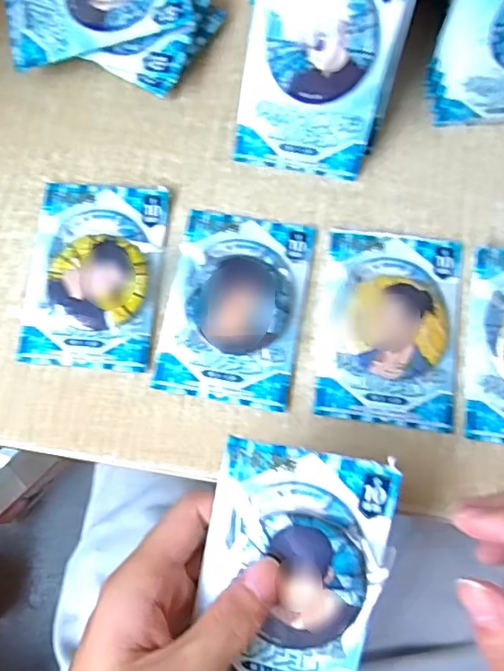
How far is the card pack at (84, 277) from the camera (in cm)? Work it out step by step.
Opposite edges: (110, 184), (84, 368)
Physical span ≈ 10.0 cm
Apparent span = sqrt((110 - 84)^2 + (368 - 184)^2) = 186 px
Focal length ≈ 570 px
Depth = focal length * physical span / apparent span = 570 * 10.0 / 186 = 30.6 cm
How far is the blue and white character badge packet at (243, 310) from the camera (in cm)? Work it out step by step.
Opposite edges: (248, 216), (217, 401)
Physical span ≈ 9.8 cm
Apparent span = sqrt((248 - 217)^2 + (401 - 216)^2) = 188 px
Depth = focal length * physical span / apparent span = 570 * 9.8 / 188 = 29.7 cm
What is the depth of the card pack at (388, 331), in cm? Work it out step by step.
Opposite edges: (386, 233), (386, 424)
Physical span ≈ 9.8 cm
Apparent span = 424 - 233 = 191 px
Depth = focal length * physical span / apparent span = 570 * 9.8 / 191 = 29.2 cm
